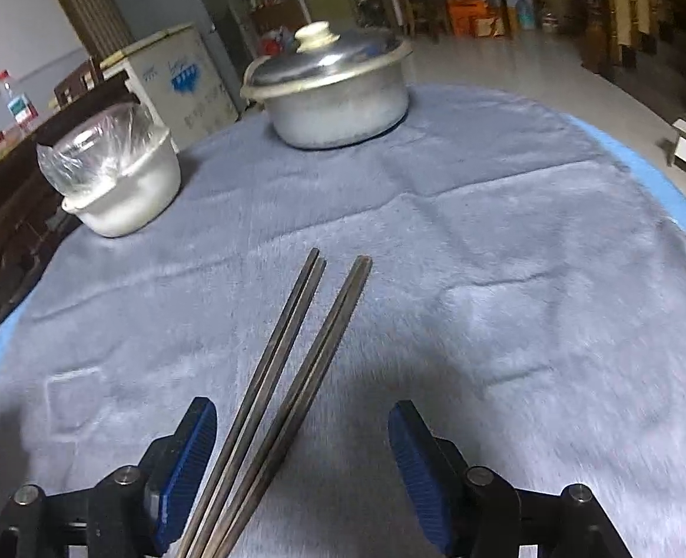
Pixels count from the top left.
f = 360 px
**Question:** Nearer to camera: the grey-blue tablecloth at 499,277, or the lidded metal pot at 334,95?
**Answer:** grey-blue tablecloth

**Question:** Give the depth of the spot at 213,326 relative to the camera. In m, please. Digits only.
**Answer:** 0.264

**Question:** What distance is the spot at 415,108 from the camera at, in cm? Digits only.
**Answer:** 44.7

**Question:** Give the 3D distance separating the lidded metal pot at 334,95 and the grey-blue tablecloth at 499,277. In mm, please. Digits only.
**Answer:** 252

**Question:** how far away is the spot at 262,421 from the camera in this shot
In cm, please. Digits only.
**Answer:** 20.0

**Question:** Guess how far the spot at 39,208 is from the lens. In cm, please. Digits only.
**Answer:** 46.1

